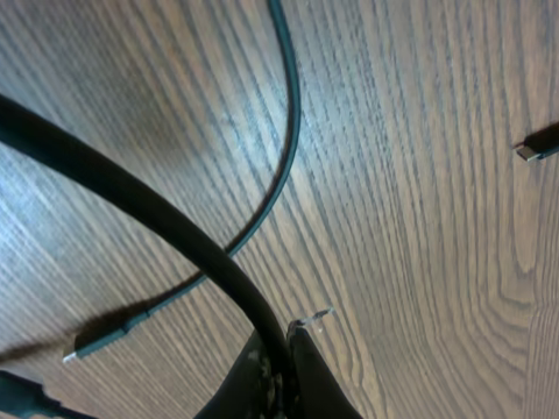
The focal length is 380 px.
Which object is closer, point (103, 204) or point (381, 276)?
point (103, 204)

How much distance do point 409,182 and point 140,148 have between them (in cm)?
12.3

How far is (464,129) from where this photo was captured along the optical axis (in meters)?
0.176

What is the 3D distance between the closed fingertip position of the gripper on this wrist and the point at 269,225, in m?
0.086

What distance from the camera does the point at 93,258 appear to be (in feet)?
0.539

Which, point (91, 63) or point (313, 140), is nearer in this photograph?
point (91, 63)

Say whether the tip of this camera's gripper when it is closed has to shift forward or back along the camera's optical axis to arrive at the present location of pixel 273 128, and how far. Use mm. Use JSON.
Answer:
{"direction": "forward", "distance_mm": 58}

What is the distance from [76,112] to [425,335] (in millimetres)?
240

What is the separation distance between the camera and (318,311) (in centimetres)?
21.5

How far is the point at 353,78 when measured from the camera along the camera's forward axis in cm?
15.1

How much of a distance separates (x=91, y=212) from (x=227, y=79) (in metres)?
0.076

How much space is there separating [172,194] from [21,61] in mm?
67

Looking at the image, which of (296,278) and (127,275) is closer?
(127,275)

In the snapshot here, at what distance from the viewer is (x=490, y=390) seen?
1.044ft

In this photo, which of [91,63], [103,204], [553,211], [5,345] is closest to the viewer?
[91,63]

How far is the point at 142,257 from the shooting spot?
170 mm

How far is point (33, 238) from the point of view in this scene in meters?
0.153

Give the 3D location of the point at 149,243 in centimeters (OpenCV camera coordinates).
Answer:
(-5.7, 1.5, 16.7)

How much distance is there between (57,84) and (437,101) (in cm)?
14.9

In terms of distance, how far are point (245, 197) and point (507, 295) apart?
0.201 meters

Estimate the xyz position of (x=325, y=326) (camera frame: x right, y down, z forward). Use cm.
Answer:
(2.7, 6.9, 22.3)

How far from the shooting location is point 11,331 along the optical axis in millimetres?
173

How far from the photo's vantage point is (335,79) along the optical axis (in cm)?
14.9

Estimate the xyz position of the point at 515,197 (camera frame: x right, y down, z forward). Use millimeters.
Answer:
(131, -7, 207)

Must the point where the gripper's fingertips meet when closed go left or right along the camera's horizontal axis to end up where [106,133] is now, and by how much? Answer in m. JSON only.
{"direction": "left", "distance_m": 0.064}

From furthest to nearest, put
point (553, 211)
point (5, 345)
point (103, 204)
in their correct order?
point (553, 211), point (5, 345), point (103, 204)

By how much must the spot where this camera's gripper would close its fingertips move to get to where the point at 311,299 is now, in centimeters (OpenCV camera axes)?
(1.7, 1.6, 11.4)
